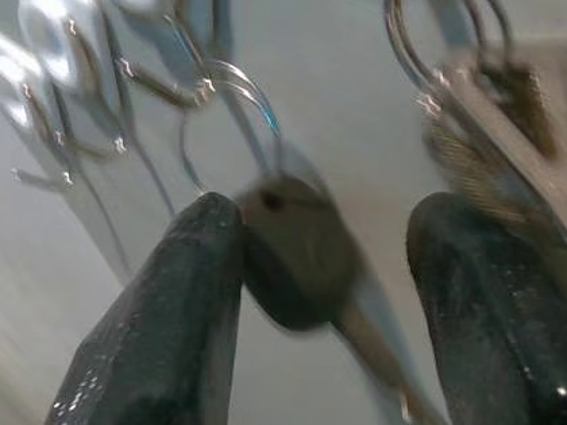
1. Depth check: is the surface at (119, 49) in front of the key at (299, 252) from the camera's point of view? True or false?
False
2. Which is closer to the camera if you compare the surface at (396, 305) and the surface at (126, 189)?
surface at (396, 305)
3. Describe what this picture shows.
A gripper's two dark fingers reach toward a key hanging on a ring from a metal hook, with more hooks to the left and other metal items hanging on the right.
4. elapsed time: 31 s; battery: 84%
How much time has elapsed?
The elapsed time is 31 s.
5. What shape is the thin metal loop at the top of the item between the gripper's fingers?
It is a round ring.
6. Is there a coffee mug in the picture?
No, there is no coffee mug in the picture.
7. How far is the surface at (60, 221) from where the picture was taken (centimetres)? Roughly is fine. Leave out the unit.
30
